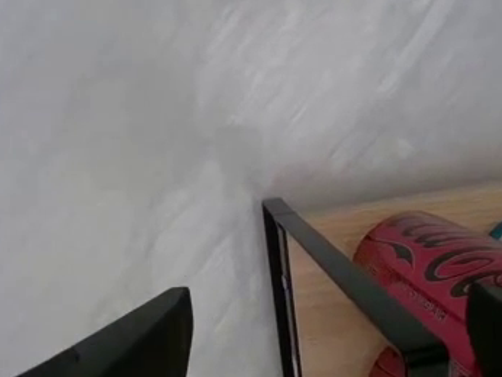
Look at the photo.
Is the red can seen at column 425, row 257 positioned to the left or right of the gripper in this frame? Looks like right.
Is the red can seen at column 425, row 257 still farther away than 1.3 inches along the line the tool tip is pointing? yes
